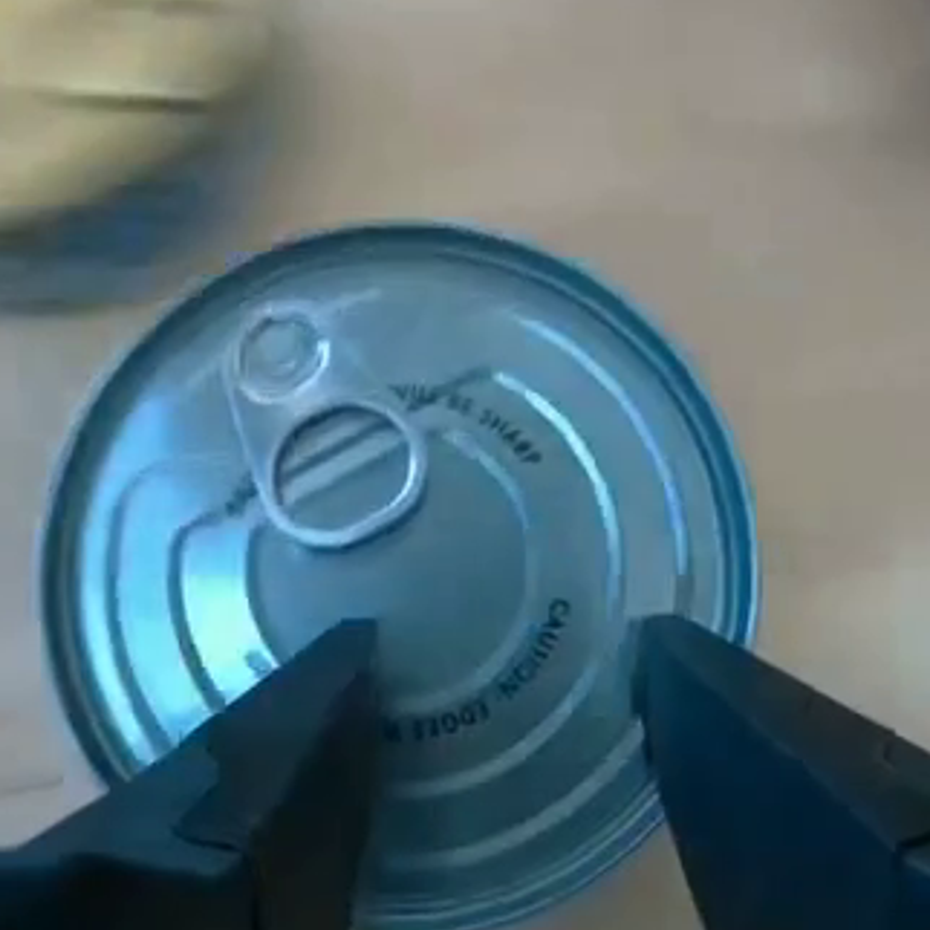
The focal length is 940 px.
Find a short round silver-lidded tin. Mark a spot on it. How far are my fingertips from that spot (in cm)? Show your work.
Where the fingertips would meet: pixel (526, 666), depth: about 11.0 cm
Short round silver-lidded tin: pixel (405, 437), depth: about 10.9 cm
Forward = object depth - fingertip depth = 10.9 - 11.0 = -0.1 cm
Right of the fingertips: about -1.4 cm
Down from the fingertips: about -2.7 cm
Total distance = sqrt(forward^2 + right^2 + down^2) = sqrt((-0.1)^2 + (-1.4)^2 + (-2.7)^2) = 3.0 cm
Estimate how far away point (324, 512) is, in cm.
11.0
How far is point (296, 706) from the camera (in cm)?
8.0
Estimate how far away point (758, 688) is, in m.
0.085
